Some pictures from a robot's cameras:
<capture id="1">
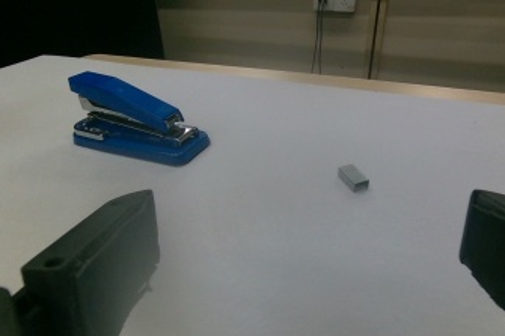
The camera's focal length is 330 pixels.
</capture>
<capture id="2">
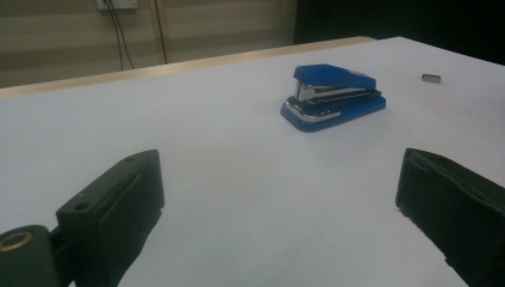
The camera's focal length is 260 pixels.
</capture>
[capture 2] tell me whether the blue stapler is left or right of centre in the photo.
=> right
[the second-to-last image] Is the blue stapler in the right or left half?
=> left
